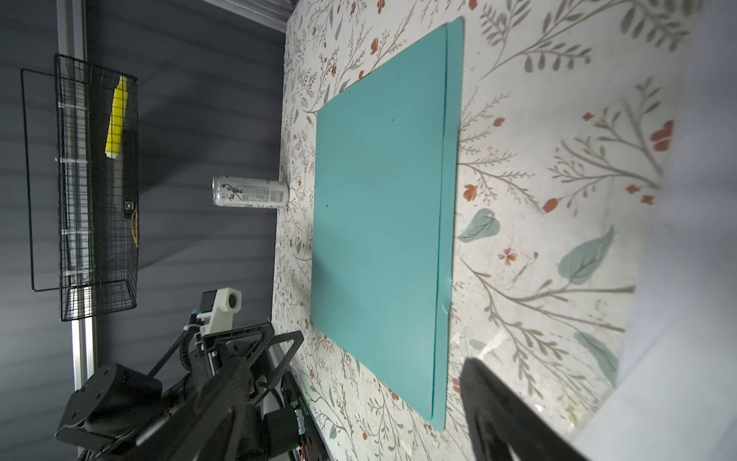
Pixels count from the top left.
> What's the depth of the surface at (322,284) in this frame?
Approx. 41.3 cm.
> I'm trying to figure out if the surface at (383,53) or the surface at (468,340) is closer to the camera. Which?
The surface at (468,340).
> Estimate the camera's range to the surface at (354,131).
Approx. 33.0 cm.
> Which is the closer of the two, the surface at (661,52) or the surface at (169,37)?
The surface at (661,52).
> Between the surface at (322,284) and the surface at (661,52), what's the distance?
Approx. 38.8 cm.
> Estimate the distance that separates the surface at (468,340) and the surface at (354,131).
Approx. 25.1 cm.
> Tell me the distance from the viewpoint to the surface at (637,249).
Approx. 11.6 cm.
